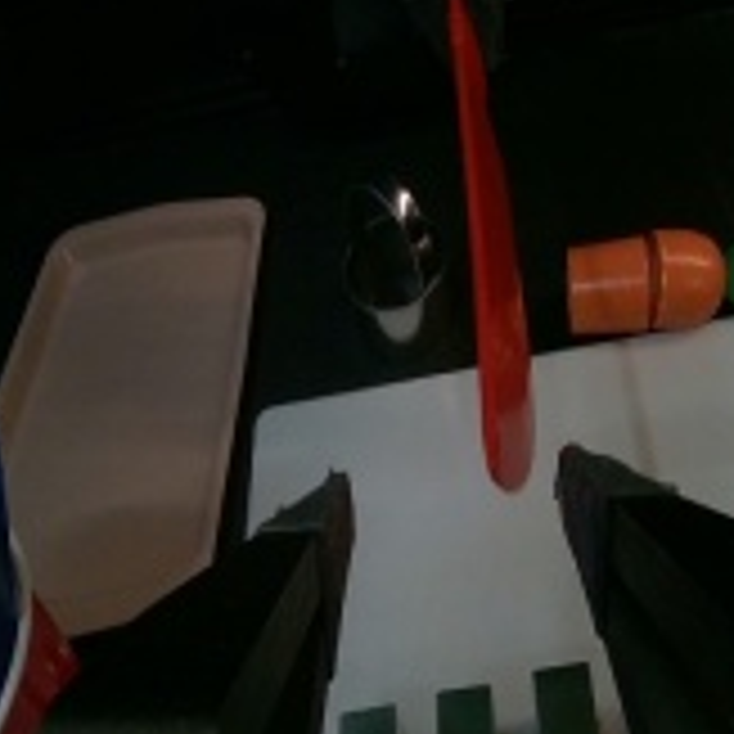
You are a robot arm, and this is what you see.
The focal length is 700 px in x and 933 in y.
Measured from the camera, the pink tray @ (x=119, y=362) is 41.0 cm away.
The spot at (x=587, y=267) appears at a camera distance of 32.5 cm.
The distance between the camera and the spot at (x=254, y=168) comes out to 47.3 cm.
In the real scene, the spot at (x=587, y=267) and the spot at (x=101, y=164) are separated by 35.9 cm, point to point.
